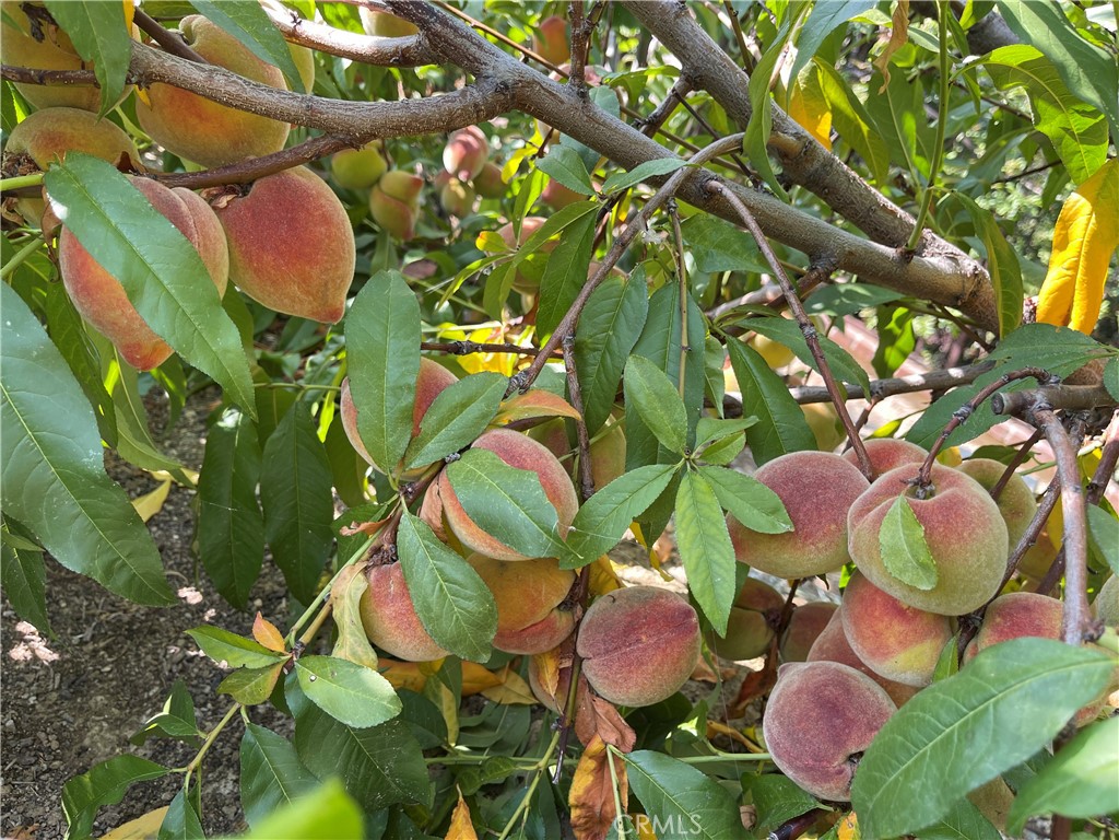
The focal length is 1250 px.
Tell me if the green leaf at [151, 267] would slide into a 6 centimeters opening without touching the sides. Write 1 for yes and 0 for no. 1
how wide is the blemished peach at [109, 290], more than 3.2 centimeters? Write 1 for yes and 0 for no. 1
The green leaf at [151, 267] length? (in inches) ~4.6 inches.
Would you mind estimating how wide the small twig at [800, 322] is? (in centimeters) ~0.5 centimeters.
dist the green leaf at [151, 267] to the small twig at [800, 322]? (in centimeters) ~26.8 centimeters.
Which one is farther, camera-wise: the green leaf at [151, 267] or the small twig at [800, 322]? The small twig.
